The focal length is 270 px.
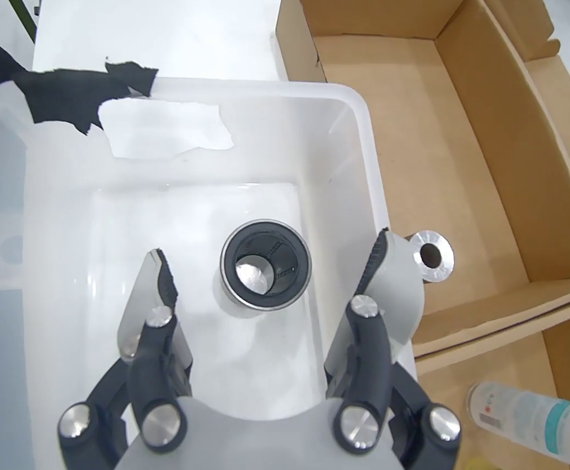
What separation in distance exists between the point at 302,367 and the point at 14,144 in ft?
0.75

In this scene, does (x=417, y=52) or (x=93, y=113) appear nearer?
(x=93, y=113)

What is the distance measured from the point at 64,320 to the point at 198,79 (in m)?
0.18

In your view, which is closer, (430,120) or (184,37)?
(184,37)

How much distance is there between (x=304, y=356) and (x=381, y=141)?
21.5 centimetres

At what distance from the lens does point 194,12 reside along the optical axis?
0.27m

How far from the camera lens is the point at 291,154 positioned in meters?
0.20

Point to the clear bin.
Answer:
(353, 130)

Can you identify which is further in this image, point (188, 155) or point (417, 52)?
point (417, 52)

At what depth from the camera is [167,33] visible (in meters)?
0.26

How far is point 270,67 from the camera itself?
0.883 ft

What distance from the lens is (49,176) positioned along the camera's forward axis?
0.561ft

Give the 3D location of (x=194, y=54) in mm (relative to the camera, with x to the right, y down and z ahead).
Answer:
(-90, -178, 255)

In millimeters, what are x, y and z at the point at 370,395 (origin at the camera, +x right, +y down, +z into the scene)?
(21, 39, 64)

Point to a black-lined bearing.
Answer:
(266, 272)

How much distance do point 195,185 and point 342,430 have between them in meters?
0.20

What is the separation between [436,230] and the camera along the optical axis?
0.26m

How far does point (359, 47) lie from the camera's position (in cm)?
29.6

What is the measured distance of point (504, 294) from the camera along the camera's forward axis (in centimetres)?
24.3
